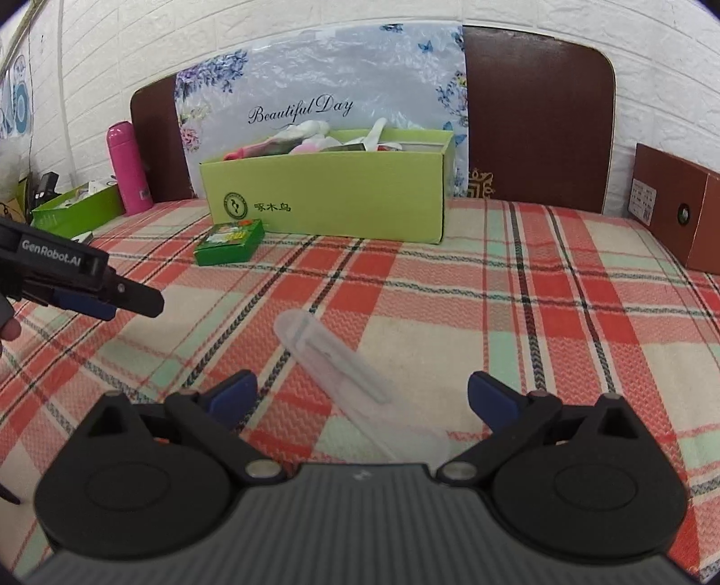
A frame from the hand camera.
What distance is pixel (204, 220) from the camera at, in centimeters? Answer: 42.1 cm
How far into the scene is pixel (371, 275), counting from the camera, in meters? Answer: 0.273 m
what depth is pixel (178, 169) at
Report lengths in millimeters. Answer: 541 mm
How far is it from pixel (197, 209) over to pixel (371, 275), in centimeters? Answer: 35.2 cm
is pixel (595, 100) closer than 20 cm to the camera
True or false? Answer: false
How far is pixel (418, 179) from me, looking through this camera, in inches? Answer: 10.9 in
